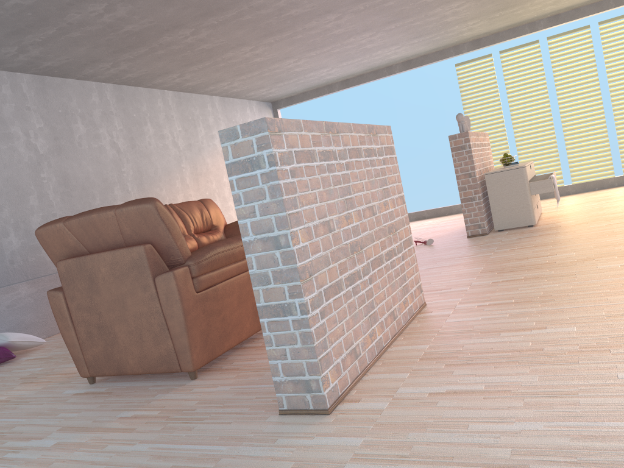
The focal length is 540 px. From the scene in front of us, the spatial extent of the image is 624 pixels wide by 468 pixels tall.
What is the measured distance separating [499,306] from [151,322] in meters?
1.76

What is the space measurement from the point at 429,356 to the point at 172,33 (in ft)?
13.1

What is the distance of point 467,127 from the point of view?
5662mm

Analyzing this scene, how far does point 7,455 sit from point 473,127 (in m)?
7.42

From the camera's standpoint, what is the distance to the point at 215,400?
2.30m

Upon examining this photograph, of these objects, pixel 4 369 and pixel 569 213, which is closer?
pixel 4 369

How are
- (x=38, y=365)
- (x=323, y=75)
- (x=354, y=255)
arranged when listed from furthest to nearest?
1. (x=323, y=75)
2. (x=38, y=365)
3. (x=354, y=255)

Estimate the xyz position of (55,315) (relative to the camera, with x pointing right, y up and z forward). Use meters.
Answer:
(-1.37, -0.44, 2.89)

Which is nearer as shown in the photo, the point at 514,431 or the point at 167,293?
the point at 514,431

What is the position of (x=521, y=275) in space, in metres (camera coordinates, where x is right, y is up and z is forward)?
(1.32, -0.26, 3.40)

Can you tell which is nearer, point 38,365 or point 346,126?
point 346,126

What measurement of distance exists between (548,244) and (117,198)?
4.42m

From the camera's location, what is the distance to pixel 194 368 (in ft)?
8.55

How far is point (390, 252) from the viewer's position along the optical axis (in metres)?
2.75

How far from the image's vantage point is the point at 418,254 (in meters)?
5.12

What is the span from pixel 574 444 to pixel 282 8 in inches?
176

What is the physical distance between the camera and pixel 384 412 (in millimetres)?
1827

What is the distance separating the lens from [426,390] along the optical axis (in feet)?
6.35

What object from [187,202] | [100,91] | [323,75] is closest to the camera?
[187,202]

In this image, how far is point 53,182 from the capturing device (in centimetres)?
531

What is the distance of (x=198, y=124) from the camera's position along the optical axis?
7.52 metres

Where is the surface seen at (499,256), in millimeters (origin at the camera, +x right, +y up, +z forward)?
(1444, -176, 4151)

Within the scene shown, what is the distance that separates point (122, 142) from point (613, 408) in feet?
19.0
